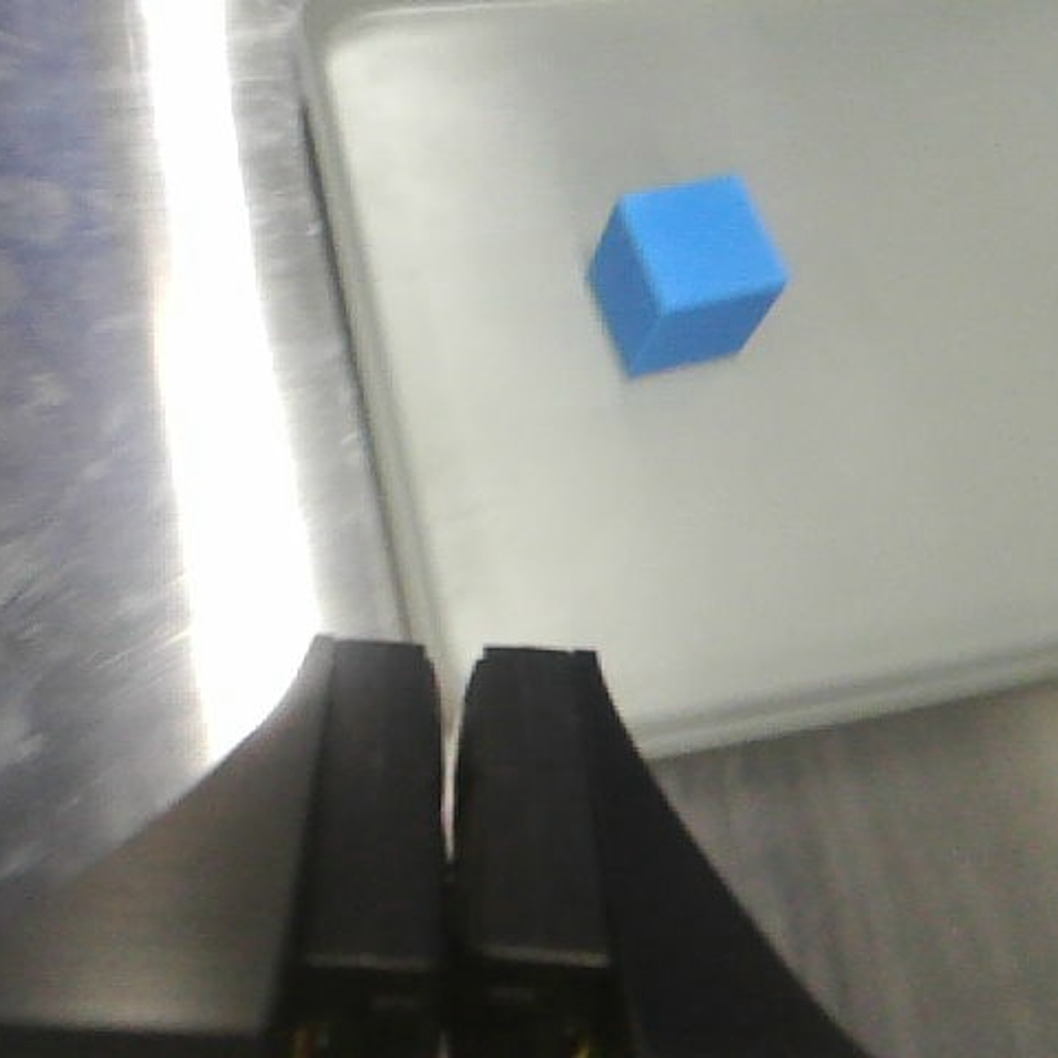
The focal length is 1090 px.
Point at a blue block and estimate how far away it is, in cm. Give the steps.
Pixel: (691, 274)
Opposite edges: (597, 301), (773, 243)
Span in the image = sqrt((773 - 597)**2 + (301 - 243)**2) = 185 px
Physical span ~ 4.8 cm
Depth = focal length * physical span / span in the image = 1090 * 4.8 / 185 = 28.3 cm
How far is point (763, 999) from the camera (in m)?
0.070
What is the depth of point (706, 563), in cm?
27.8
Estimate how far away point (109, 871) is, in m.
0.077
